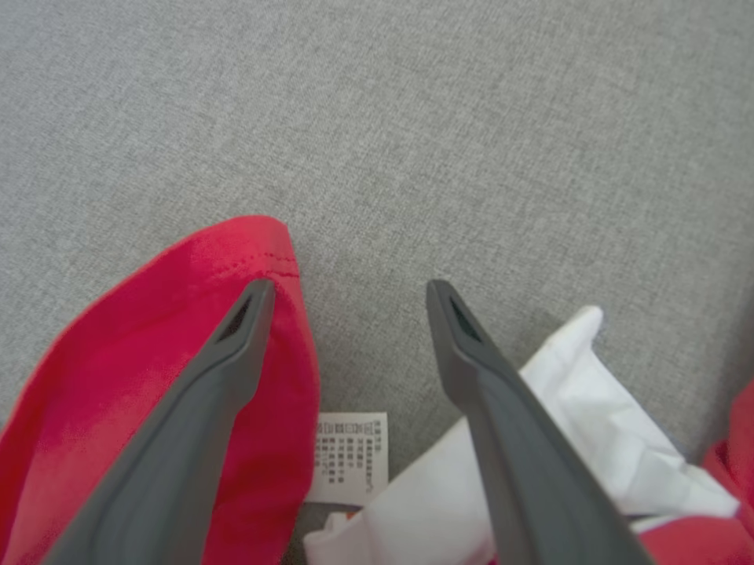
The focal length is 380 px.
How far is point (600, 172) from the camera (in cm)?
12.2
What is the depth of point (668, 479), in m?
0.082
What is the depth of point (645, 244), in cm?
11.8
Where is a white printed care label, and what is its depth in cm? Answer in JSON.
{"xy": [349, 456], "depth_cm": 11.0}
